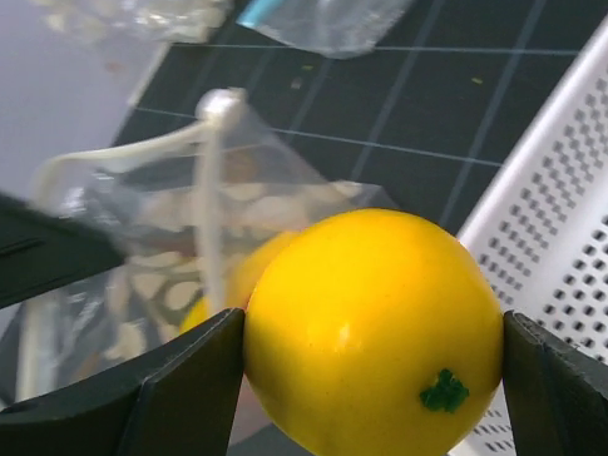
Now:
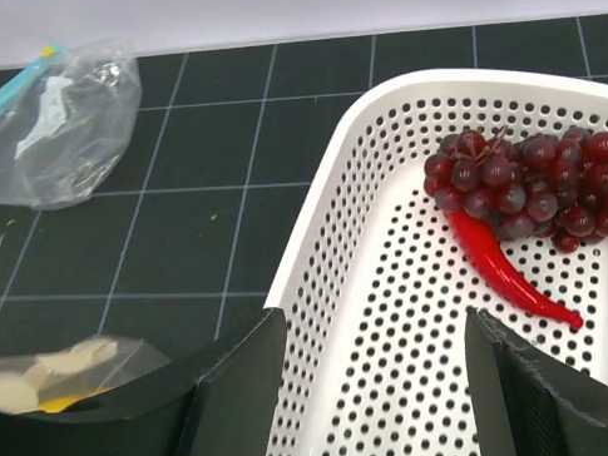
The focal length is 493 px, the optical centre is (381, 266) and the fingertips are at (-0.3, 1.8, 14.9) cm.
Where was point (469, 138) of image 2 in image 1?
out of view
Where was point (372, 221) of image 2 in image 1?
out of view
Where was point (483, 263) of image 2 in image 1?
out of view
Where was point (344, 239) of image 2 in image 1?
out of view
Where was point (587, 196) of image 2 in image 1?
out of view
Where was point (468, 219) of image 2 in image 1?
out of view
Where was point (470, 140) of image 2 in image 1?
out of view
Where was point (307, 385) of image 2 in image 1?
[530, 264]
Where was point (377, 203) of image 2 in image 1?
out of view
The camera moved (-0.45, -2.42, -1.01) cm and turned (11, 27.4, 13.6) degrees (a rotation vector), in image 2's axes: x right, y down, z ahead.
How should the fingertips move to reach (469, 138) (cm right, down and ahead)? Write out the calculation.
Match in image 1: out of view, so can't triangulate
Depth ≈ 32.1 cm
Right of the camera = (x − centre x) × depth / focal length = (469 − 381) × 32.1 / 493 = 5.7 cm
Down from the camera = (y − centre y) × depth / focal length = (138 − 266) × 32.1 / 493 = -8.3 cm
From the fingertips = (right, down, depth) − fingertips = (5.7, -8.3, 32.1) − (-0.3, 1.8, 14.9) = (6.0, -10.1, 17.2) cm
Would the fingertips close on that exact spot? no
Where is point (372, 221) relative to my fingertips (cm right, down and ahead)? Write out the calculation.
Match in image 1: out of view, so can't triangulate
Depth ≈ 40.2 cm
Right of the camera = (x − centre x) × depth / focal length = (372 − 381) × 40.2 / 493 = -0.7 cm
Down from the camera = (y − centre y) × depth / focal length = (221 − 266) × 40.2 / 493 = -3.7 cm
From the fingertips = (right, down, depth) − fingertips = (-0.7, -3.7, 40.2) − (-0.3, 1.8, 14.9) = (-0.4, -5.5, 25.3) cm
Would the fingertips close on that exact spot? no
